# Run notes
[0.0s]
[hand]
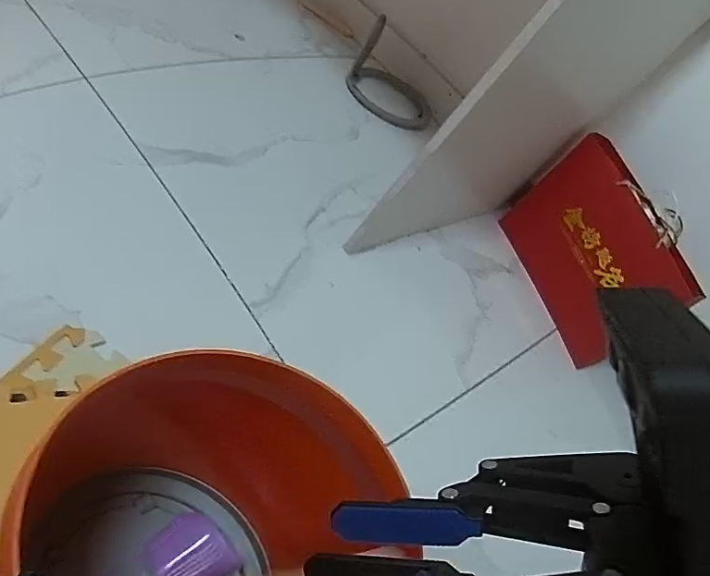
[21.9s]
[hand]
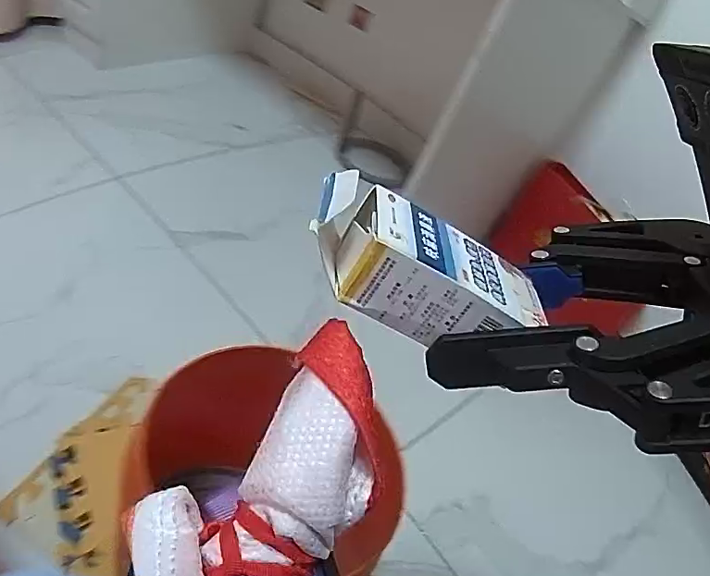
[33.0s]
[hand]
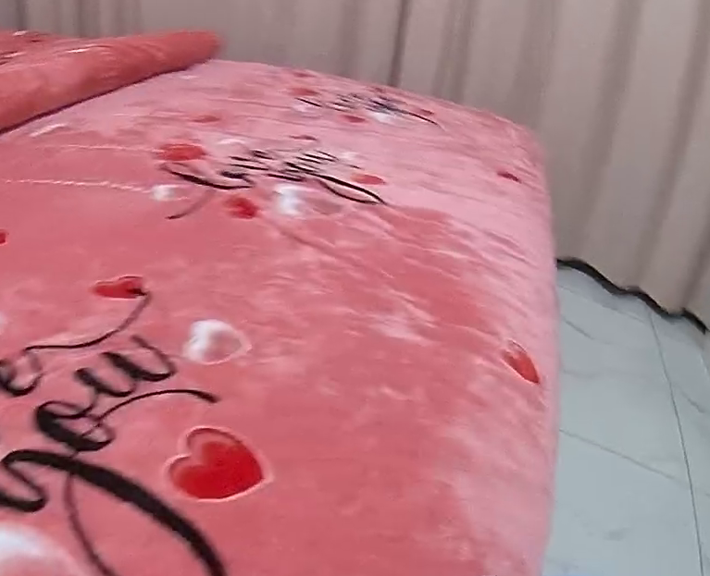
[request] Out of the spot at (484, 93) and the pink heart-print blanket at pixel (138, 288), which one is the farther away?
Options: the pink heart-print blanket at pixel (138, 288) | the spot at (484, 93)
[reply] the spot at (484, 93)
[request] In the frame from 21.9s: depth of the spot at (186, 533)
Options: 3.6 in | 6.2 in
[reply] 3.6 in
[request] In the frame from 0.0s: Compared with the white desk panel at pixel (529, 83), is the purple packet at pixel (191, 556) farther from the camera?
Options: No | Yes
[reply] No
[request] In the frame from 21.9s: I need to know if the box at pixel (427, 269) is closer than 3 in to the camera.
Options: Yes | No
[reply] No
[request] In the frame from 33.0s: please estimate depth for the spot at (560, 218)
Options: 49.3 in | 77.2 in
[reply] 77.2 in
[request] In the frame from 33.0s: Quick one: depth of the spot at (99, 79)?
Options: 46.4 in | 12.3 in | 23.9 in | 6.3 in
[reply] 46.4 in
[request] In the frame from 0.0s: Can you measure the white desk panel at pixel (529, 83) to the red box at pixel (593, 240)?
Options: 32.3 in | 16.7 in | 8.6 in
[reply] 16.7 in
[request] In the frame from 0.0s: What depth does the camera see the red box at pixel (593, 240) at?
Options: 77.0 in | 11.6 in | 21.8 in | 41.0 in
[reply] 41.0 in
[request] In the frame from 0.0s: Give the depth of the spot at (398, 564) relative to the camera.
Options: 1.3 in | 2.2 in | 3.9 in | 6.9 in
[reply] 6.9 in
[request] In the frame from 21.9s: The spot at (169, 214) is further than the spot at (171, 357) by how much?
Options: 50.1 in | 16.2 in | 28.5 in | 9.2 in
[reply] 9.2 in
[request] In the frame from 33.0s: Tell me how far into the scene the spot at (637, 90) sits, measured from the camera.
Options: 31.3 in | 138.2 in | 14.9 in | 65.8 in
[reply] 65.8 in
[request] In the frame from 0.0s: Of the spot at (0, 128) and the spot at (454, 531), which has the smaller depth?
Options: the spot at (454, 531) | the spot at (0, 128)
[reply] the spot at (454, 531)
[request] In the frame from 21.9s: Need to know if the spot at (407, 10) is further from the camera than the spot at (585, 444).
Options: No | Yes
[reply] Yes
